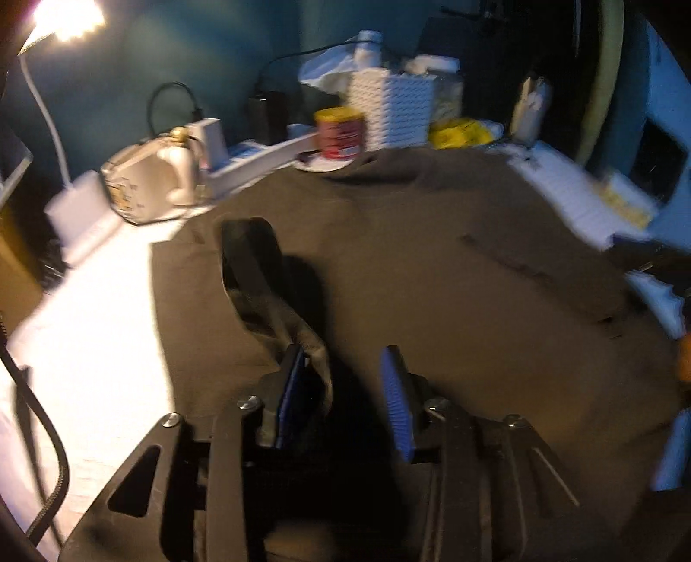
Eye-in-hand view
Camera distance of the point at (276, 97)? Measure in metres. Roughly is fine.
Its depth is about 0.25 metres.
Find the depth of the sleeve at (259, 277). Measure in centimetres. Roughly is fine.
Its depth is about 13 centimetres.
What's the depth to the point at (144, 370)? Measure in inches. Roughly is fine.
About 5 inches from the camera.
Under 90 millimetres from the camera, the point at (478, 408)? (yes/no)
no
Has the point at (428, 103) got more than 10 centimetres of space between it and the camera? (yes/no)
yes
